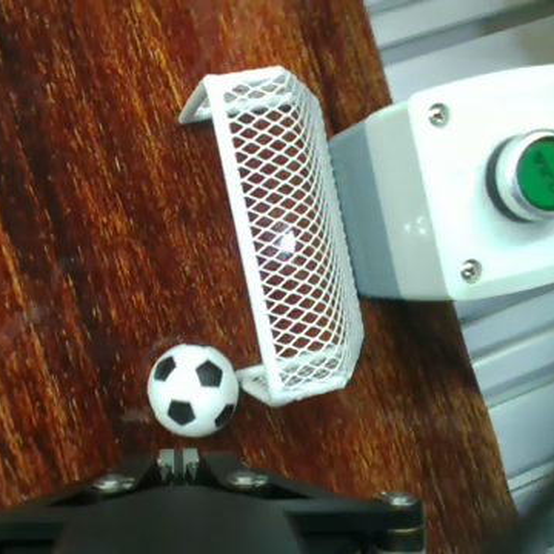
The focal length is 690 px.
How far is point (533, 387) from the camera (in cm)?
32.0
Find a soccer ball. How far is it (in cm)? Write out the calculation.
Position in the image: (191, 377)
Edge pixels: (193, 345), (193, 436)
Apparent size = 436 − 345 = 91 px
Physical size ≈ 3.4 cm
Distance from the camera = focal length × physical size / apparent size = 690 × 3.4 / 91 = 25.8 cm
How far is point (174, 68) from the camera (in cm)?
28.7
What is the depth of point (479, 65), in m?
0.313
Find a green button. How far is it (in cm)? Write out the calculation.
Position in the image: (550, 177)
Edge pixels: (549, 137), (549, 210)
Apparent size = 210 − 137 = 73 px
Physical size ≈ 2.3 cm
Distance from the camera = focal length × physical size / apparent size = 690 × 2.3 / 73 = 21.7 cm
